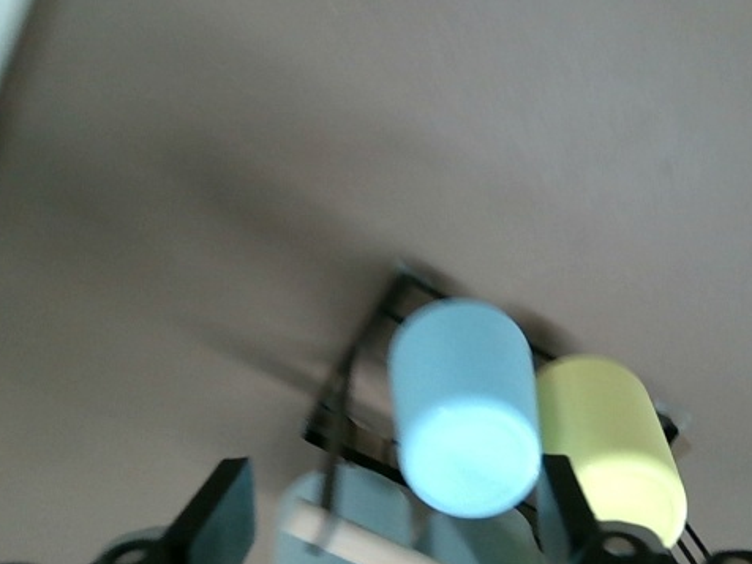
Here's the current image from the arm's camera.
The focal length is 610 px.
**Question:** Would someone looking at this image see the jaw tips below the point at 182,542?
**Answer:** No

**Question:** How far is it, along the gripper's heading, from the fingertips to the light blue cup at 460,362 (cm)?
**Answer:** 10.4 centimetres

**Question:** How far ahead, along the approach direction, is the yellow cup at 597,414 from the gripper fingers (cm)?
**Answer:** 12.3 centimetres

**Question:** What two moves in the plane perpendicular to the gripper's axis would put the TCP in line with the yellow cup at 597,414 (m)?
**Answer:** Right by 0.087 metres; down by 0.028 metres

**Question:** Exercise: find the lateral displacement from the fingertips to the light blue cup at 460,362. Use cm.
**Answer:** Right by 2.1 centimetres

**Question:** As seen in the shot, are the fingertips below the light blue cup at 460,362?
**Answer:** Yes

